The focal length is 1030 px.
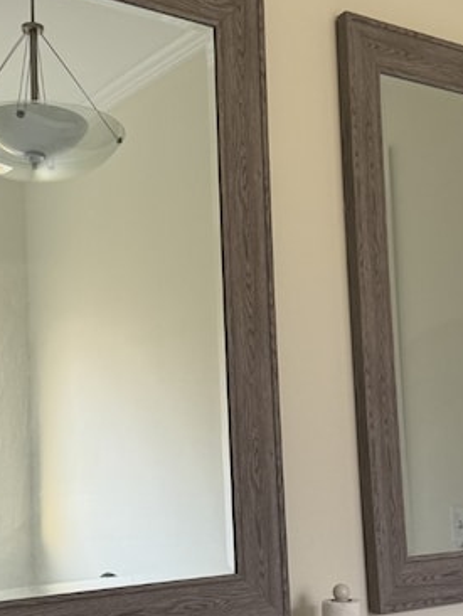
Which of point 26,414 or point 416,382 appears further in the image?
point 416,382

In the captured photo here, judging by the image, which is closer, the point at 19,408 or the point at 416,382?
the point at 19,408

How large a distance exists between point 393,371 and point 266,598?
0.46 meters

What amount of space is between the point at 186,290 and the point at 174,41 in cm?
38

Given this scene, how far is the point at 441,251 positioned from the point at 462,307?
11 cm

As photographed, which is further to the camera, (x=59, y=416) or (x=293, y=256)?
(x=293, y=256)

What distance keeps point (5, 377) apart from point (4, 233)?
0.63 ft

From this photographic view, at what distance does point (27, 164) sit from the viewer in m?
1.41

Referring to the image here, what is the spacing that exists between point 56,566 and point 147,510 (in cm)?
16

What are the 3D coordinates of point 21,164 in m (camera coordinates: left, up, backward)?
(0.28, 0.19, -1.40)

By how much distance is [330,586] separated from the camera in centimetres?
161

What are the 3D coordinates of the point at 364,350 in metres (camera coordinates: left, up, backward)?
(-0.22, -0.07, -1.70)

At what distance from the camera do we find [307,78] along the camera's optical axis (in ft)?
5.74

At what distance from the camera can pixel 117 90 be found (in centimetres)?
151

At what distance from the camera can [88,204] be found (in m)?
1.44

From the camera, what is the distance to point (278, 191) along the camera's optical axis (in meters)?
1.67

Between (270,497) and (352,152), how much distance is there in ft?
1.99

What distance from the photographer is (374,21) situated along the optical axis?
183 centimetres

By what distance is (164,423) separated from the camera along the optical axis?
1468mm

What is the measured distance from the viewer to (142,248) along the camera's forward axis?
58.8 inches

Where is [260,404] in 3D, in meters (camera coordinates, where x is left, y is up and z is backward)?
(-0.04, -0.15, -1.55)
